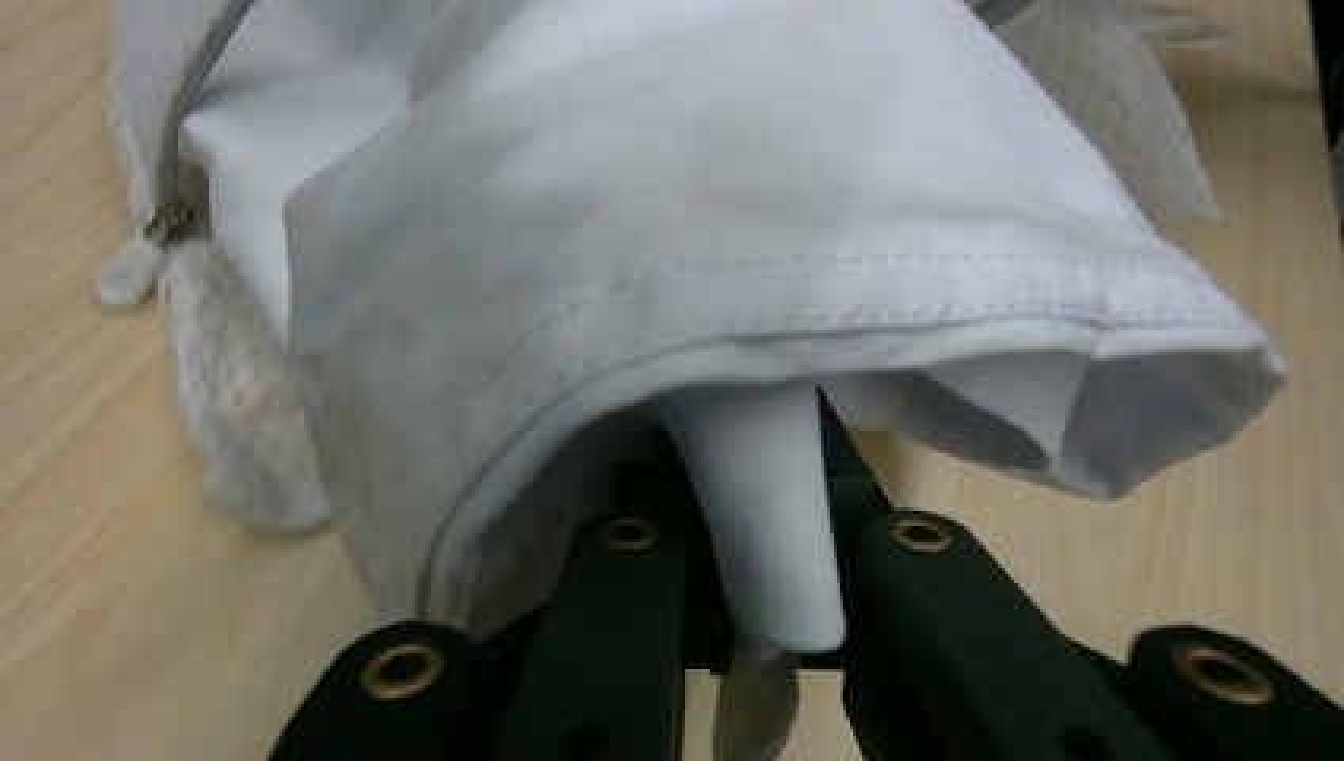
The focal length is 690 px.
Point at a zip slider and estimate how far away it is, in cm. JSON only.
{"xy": [128, 277], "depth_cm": 16.8}
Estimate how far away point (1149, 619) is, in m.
0.152
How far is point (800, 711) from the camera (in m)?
0.126
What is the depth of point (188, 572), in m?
0.137
